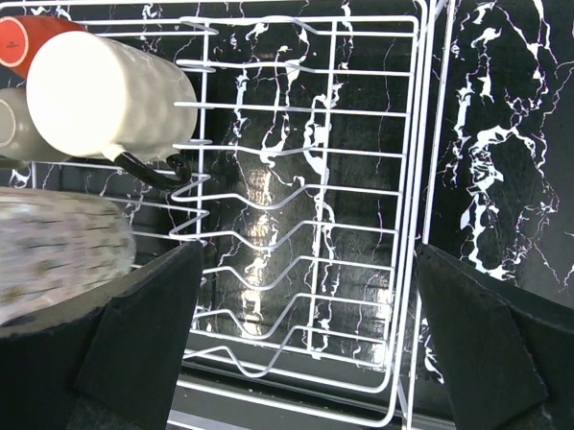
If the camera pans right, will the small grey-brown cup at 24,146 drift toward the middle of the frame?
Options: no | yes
no
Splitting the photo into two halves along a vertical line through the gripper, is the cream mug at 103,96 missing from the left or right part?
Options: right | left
right
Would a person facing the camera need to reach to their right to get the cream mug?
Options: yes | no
yes
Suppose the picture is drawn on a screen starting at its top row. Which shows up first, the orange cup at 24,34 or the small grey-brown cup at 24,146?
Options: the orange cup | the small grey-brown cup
the orange cup
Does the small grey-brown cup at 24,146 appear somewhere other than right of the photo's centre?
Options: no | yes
yes
